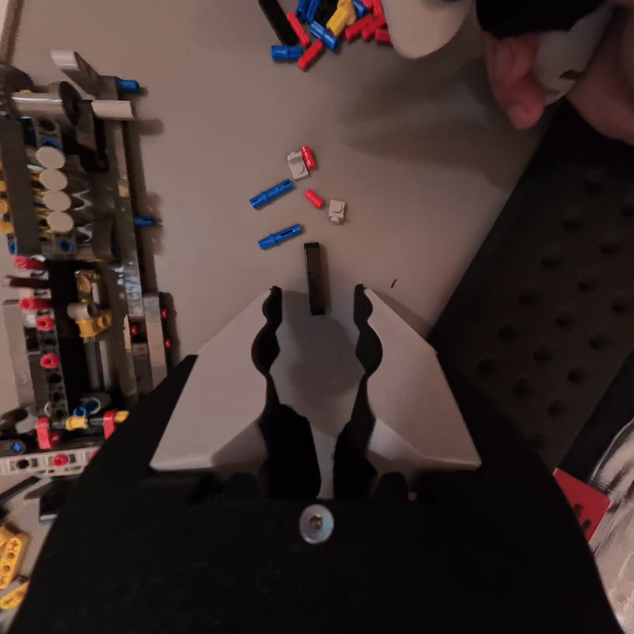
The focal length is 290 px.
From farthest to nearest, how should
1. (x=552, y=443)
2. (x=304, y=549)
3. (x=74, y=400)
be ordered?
(x=552, y=443) > (x=74, y=400) > (x=304, y=549)

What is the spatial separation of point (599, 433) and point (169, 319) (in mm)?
298

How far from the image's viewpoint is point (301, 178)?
0.511ft

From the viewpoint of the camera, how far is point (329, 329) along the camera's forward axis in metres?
0.163

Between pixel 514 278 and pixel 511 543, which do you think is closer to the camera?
pixel 511 543

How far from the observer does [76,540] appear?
0.165 ft

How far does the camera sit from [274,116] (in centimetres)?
15.3

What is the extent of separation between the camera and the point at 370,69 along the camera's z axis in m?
0.154

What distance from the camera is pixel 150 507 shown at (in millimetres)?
55

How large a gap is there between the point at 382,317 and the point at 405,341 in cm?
1.5

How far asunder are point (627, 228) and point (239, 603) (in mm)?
218

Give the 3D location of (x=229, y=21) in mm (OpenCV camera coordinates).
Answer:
(-43, -148, 149)

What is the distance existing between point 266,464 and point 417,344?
0.121 meters

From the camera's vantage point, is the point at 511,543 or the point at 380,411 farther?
the point at 380,411

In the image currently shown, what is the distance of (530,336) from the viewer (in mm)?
147

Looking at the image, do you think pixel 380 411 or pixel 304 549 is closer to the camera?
pixel 304 549

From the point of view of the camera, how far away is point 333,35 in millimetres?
147

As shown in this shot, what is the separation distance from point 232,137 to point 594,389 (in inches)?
9.28

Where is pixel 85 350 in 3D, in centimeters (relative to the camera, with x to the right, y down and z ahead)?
(-11.8, 1.8, 14.8)

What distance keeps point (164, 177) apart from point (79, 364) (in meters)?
0.101

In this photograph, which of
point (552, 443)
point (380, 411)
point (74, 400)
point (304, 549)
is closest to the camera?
point (304, 549)

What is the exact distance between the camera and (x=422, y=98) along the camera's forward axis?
0.513 feet

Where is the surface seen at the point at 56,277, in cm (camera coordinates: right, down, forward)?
(-11.2, -1.6, 12.6)
